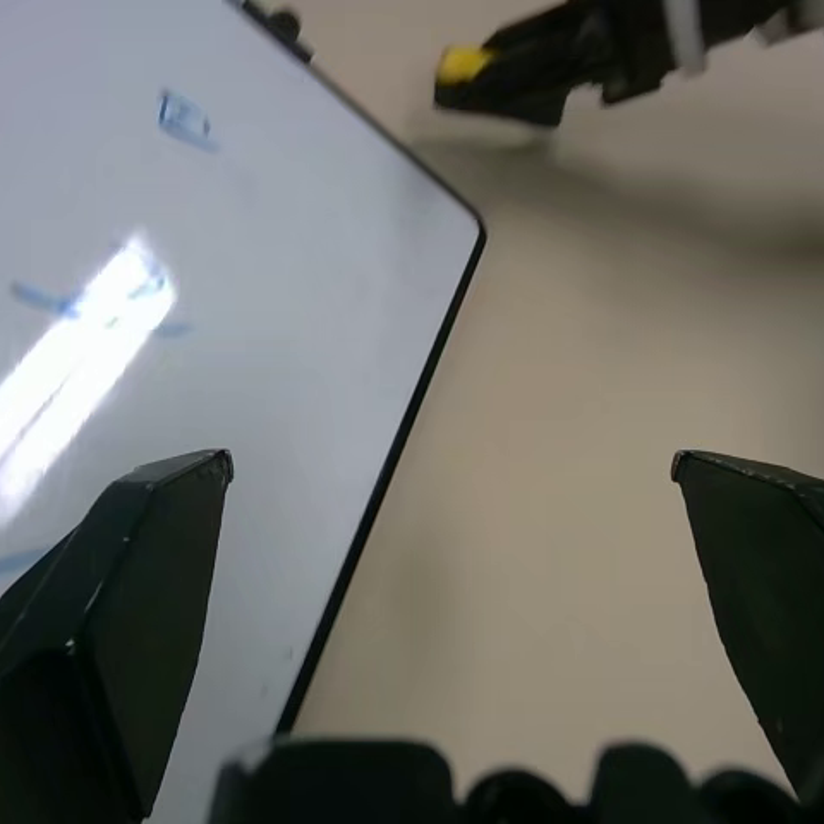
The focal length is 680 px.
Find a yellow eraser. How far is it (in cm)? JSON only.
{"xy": [462, 60], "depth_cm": 33.1}
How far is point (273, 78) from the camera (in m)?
0.272
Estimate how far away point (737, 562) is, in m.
0.087
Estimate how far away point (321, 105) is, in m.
0.283
